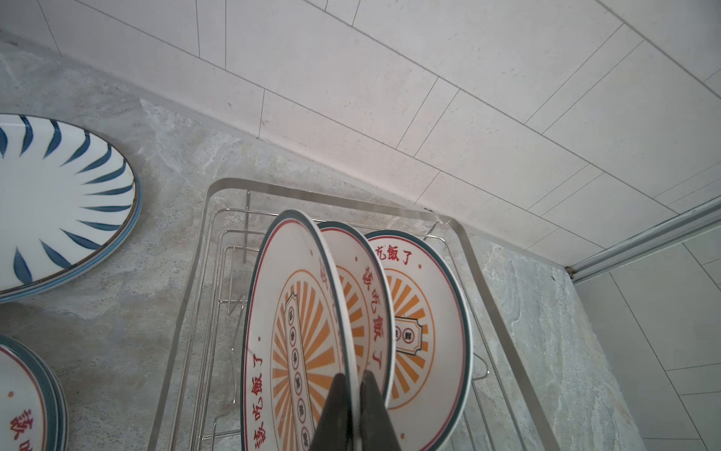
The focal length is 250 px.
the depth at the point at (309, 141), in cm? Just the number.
46.5
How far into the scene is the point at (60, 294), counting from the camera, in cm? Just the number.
23.9
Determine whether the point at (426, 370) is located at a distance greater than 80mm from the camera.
Yes.
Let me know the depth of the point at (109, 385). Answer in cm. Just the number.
22.0
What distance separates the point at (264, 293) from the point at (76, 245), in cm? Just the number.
20.8
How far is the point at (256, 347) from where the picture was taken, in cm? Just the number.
20.5
